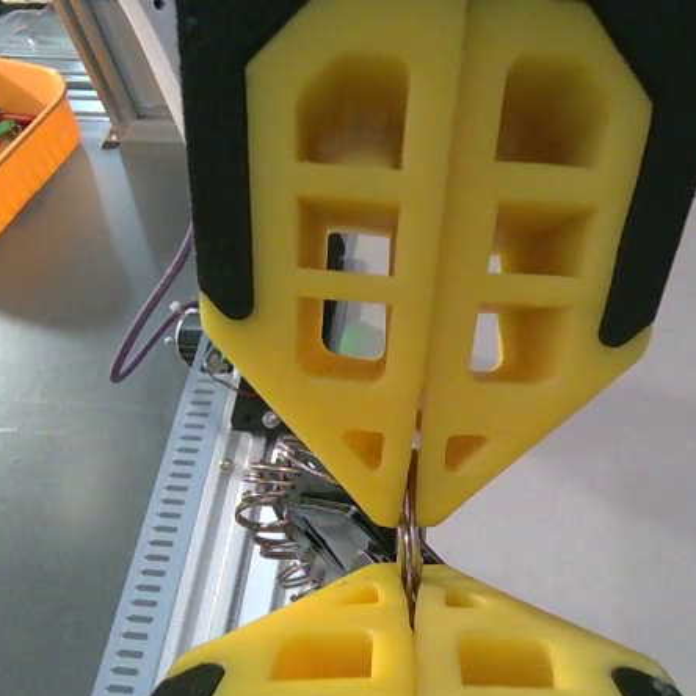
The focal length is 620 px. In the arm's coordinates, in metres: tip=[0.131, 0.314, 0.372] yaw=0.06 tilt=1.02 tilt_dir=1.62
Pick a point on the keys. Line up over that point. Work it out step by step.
Keys: at (408, 546)
Spot straight below the gripper: (416, 596)
Offset right in the picture ≈ -0.001 m
Offset up in the picture ≈ 0.003 m
Picture right, in the arm's axes = (cos(yaw), sin(yaw)) = (cos(0.06), sin(0.06)) = (0.998, 0.060)
Picture up, in the arm's axes = (-sin(yaw), cos(yaw)) = (-0.060, 0.998)
Move = offset right × picture right + offset up × picture up = -0.001 × (0.998, 0.060) + 0.003 × (-0.060, 0.998) = (-0.001, 0.003) m
Target = tip + move = (0.131, 0.314) + (-0.001, 0.003) = (0.130, 0.317) m
Distance to move = √((-0.001)² + 0.003²) = 0.003 m
Lined up already (within 0.02 m)? 0.003 < 0.02, so yes
